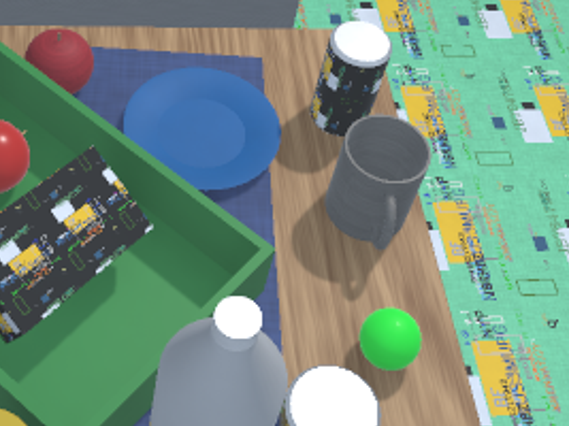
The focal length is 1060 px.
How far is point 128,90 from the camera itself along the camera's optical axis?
1161 millimetres

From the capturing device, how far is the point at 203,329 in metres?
0.695

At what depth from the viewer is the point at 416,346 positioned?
987 mm

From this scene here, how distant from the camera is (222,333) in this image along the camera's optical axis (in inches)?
25.87

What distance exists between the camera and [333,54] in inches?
42.75

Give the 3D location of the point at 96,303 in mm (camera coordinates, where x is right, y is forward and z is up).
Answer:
(-177, 1002, -85)

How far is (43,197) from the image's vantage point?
0.926 m

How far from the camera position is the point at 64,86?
1.102 meters

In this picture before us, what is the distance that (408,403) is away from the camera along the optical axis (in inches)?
39.47

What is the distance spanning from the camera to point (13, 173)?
1.014 m

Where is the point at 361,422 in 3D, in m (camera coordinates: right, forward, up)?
(0.065, 0.944, -0.179)

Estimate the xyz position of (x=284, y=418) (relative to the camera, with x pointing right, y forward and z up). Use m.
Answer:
(-0.001, 0.947, -0.177)
